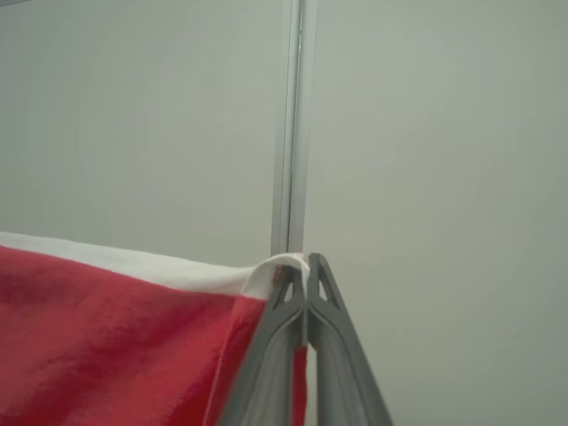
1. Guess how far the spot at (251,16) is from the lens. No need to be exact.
~65 centimetres
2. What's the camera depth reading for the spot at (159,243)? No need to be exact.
~71 centimetres
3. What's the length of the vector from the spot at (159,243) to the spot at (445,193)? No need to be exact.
~63 centimetres
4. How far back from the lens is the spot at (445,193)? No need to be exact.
~53 centimetres
